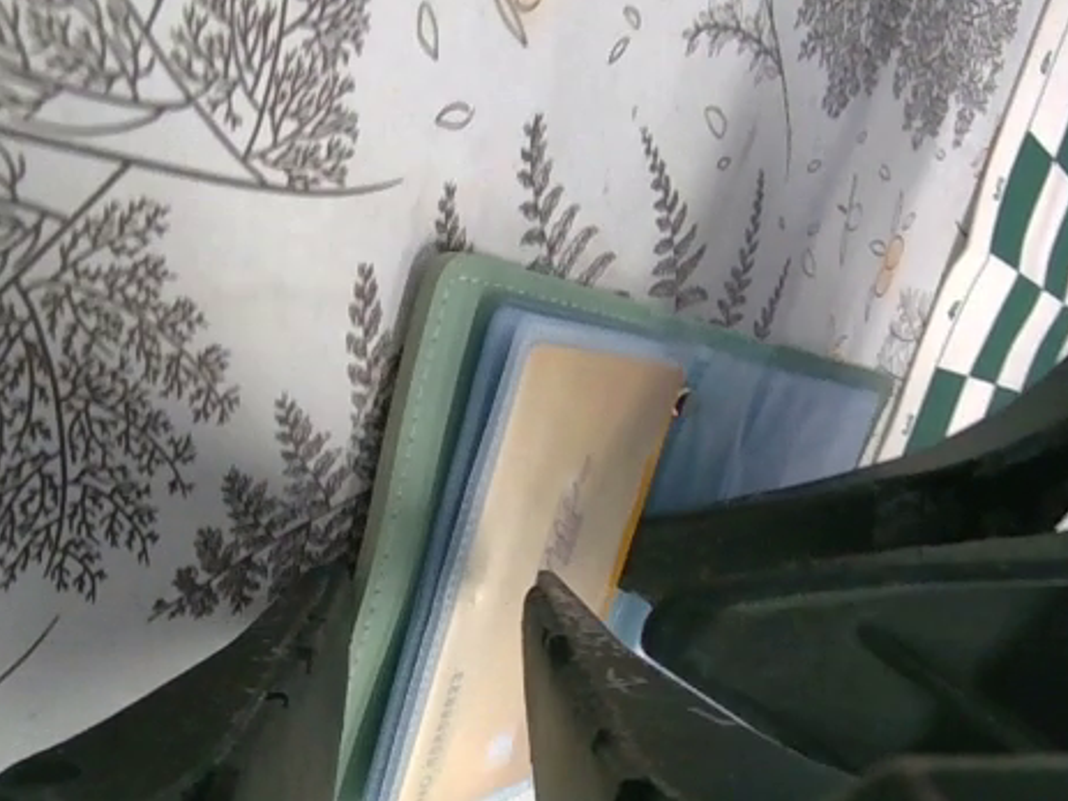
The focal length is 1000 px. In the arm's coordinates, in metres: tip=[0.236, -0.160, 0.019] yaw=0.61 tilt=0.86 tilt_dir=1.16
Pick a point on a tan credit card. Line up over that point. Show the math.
Tan credit card: pixel (591, 409)
Going straight down, the gripper lands at: (383, 563)
Offset right in the picture ≈ 0.041 m
Offset up in the picture ≈ 0.017 m
Picture right, in the arm's axes = (cos(yaw), sin(yaw)) = (cos(0.61), sin(0.61)) = (0.820, 0.573)
Picture up, in the arm's axes = (-sin(yaw), cos(yaw)) = (-0.573, 0.820)
Move = offset right × picture right + offset up × picture up = 0.041 × (0.820, 0.573) + 0.017 × (-0.573, 0.820) = (0.024, 0.037) m
Goal = tip + move = (0.236, -0.160) + (0.024, 0.037) = (0.260, -0.123) m
Length of the move = √(0.024² + 0.037²) = 0.044 m
Already lined up (within 0.02 m)? 0.044 ≥ 0.02, so no
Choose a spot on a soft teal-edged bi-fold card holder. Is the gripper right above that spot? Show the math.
Soft teal-edged bi-fold card holder: pixel (773, 430)
Going straight down, the gripper lands at: (383, 563)
Offset right in the picture ≈ 0.114 m
Offset up in the picture ≈ -0.011 m, after correcting for the viewing angle (in raw pixels, the point is above the landing spot)
Picture right, in the arm's axes = (cos(yaw), sin(yaw)) = (cos(0.61), sin(0.61)) = (0.820, 0.573)
Picture up, in the arm's axes = (-sin(yaw), cos(yaw)) = (-0.573, 0.820)
Move = offset right × picture right + offset up × picture up = 0.114 × (0.820, 0.573) + (-0.011) × (-0.573, 0.820) = (0.100, 0.056) m
Goal = tip + move = (0.236, -0.160) + (0.100, 0.056) = (0.336, -0.104) m
Length of the move = √(0.100² + 0.056²) = 0.115 m
Lined up (within 0.02 m)? 0.115 ≥ 0.02, so no
